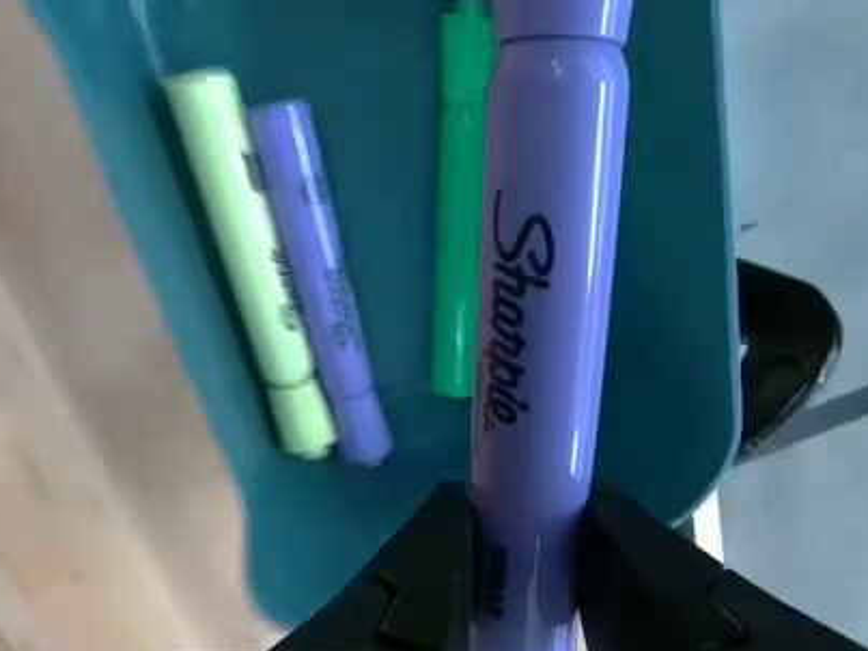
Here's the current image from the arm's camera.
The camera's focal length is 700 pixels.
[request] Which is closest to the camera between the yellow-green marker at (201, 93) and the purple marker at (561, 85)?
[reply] the purple marker
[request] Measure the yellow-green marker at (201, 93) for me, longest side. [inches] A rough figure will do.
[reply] 5 inches
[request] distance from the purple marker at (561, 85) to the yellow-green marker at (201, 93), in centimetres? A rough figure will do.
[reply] 14 centimetres
